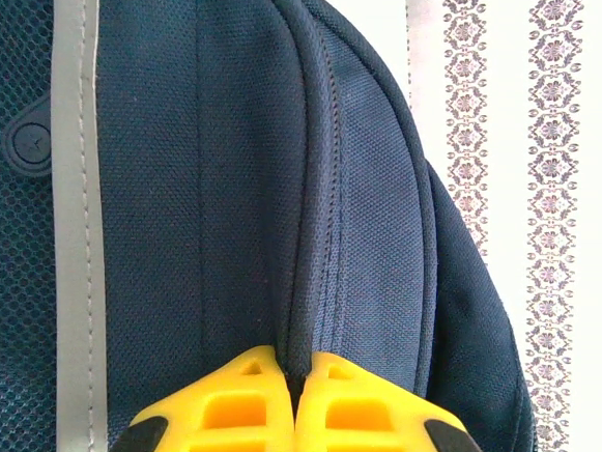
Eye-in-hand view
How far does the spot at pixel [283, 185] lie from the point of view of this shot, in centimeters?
8.9 centimeters
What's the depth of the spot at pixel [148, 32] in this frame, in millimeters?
102 millimeters
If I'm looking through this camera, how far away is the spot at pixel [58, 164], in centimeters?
9.6 centimeters
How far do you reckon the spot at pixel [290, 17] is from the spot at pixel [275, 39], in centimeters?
0.6 centimeters
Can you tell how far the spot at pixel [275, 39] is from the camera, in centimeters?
9.5 centimeters
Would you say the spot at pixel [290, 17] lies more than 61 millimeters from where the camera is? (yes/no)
Yes
